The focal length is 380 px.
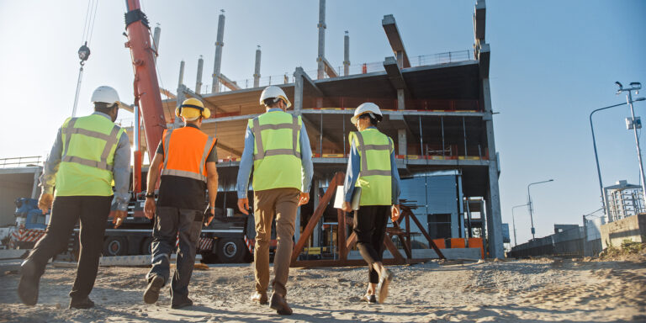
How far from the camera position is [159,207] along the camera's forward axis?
2.61 meters

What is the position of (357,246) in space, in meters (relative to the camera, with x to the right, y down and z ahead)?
(0.28, 0.67, 3.01)

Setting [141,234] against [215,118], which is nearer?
[141,234]

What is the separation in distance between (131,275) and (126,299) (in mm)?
2162

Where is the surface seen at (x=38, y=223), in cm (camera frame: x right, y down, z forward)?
(-1011, 220, 1351)

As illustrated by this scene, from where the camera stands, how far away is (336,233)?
26.0 meters

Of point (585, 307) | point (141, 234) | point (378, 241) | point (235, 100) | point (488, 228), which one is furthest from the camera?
point (235, 100)

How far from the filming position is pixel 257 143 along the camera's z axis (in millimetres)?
2850

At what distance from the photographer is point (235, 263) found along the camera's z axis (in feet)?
38.9

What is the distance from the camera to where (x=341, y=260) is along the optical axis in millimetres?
6387

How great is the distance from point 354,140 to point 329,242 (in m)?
22.5

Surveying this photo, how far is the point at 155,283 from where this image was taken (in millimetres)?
2348

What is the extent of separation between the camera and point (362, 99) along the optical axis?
24516mm

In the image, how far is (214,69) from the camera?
33219 mm

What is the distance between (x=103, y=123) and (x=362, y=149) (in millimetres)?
2008

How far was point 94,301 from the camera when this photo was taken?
2887 millimetres

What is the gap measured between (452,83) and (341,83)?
23.7 ft

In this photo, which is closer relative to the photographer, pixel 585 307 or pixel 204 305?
pixel 585 307

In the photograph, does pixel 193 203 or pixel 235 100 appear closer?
pixel 193 203

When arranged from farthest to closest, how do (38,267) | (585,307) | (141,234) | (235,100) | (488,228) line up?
(235,100) → (488,228) → (141,234) → (38,267) → (585,307)

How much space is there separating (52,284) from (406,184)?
765 inches

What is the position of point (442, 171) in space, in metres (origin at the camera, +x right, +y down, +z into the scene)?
(6.84, 0.56, 21.86)

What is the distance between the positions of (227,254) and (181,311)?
34.1 ft
